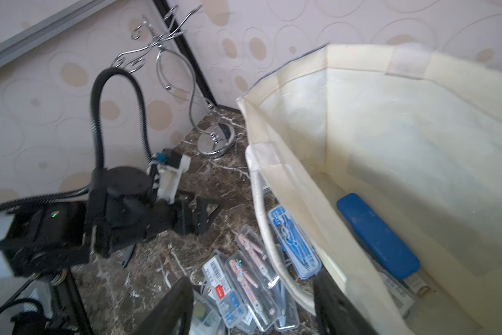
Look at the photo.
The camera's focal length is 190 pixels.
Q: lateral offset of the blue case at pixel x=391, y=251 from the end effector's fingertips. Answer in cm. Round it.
Right: 24 centimeters
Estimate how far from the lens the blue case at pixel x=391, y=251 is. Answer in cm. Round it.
Approximately 33 centimeters
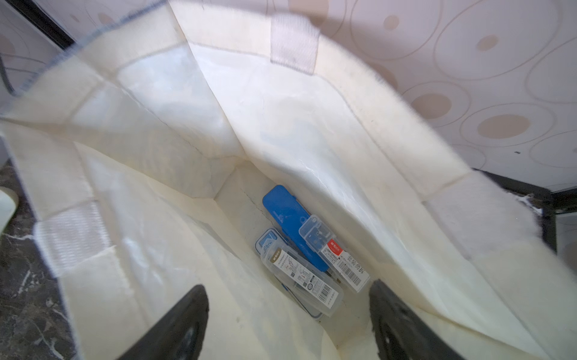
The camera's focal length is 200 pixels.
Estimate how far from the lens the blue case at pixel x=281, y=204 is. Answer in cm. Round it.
Approximately 36 centimeters
